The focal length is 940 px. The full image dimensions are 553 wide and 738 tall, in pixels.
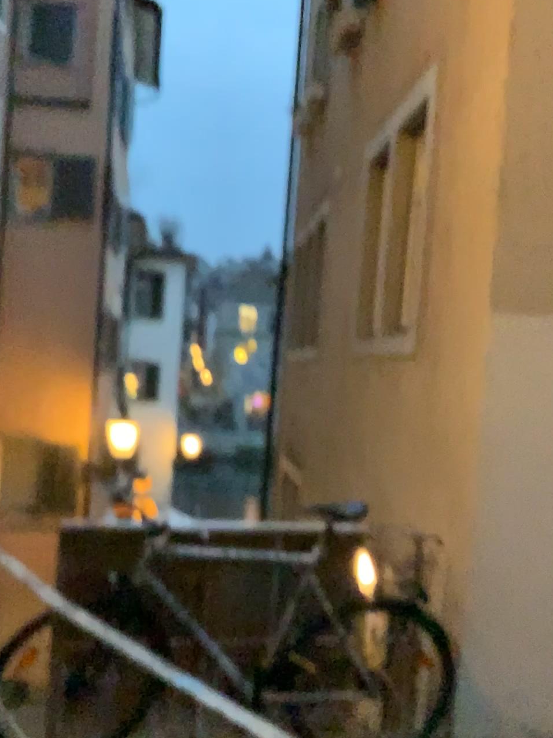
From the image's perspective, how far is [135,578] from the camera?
3.57 meters

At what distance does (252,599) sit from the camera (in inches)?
148

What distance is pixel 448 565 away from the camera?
3.97m

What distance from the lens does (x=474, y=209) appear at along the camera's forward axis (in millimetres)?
4045

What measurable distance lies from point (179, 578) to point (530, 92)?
2.41 metres

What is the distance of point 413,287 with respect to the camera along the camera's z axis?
4865mm

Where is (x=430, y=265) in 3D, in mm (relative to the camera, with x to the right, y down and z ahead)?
(781, -521, 4747)

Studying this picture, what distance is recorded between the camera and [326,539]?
3.82 m

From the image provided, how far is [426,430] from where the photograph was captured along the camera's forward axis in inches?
179

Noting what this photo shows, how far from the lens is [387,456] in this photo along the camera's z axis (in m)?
4.84

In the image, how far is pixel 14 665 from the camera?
10.6 feet

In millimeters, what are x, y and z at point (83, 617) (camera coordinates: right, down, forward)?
(-497, 640, 2396)

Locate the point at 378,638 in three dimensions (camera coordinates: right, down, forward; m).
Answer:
(0.41, 1.08, 3.70)
